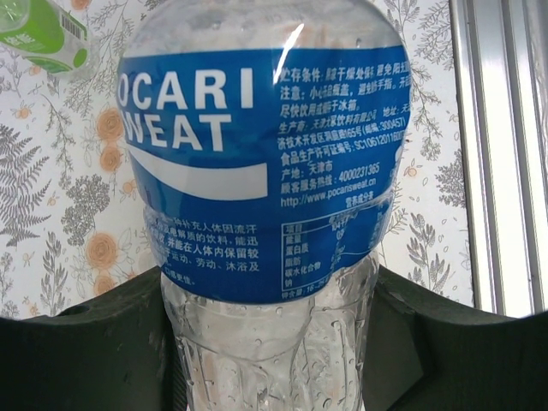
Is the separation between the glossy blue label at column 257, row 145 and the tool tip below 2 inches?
Nope

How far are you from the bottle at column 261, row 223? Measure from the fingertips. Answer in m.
The gap is 0.087 metres.

